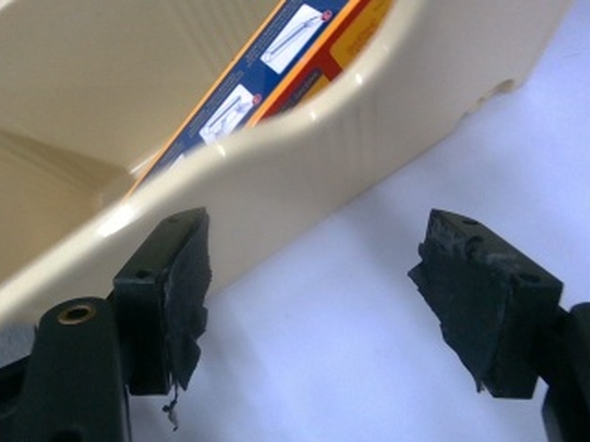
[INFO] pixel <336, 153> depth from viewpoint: 209 mm
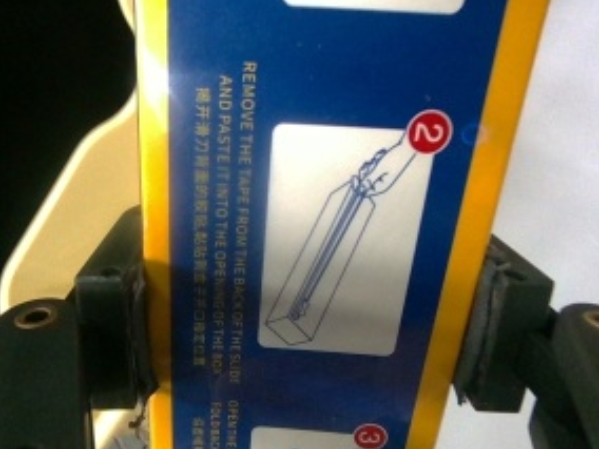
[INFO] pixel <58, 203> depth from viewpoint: 326 mm
